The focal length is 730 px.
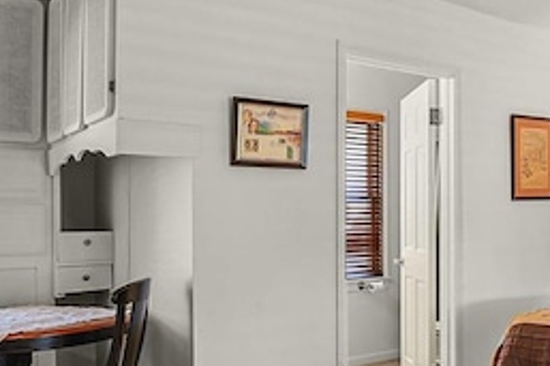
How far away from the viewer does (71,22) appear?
3.74 meters

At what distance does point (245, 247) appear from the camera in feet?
11.0

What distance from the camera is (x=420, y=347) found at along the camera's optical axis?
441 cm

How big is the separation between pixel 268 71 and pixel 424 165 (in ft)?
4.32

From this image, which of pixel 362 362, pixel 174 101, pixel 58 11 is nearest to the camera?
pixel 174 101

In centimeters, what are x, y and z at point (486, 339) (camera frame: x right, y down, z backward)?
(127, 94, -418)

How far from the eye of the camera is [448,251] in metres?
4.09

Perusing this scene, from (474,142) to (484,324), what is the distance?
1.09 metres

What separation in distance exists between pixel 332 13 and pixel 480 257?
166 cm

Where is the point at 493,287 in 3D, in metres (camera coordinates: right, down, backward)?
(1.32, 0.64, -4.21)

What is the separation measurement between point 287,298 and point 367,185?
8.37 ft

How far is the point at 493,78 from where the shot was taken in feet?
14.0

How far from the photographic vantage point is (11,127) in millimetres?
4121

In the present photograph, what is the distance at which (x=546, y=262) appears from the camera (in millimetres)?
4449

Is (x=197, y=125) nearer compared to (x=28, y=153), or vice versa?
(x=197, y=125)

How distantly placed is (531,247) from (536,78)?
1084 mm

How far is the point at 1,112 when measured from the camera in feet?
13.5

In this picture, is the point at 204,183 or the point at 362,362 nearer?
the point at 204,183

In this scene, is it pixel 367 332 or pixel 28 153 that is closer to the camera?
pixel 28 153

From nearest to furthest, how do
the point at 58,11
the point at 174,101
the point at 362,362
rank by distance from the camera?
the point at 174,101 → the point at 58,11 → the point at 362,362

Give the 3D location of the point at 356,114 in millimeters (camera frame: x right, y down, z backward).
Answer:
(659, -539, -5765)

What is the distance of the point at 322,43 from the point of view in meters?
3.60

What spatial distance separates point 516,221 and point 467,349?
0.86 m
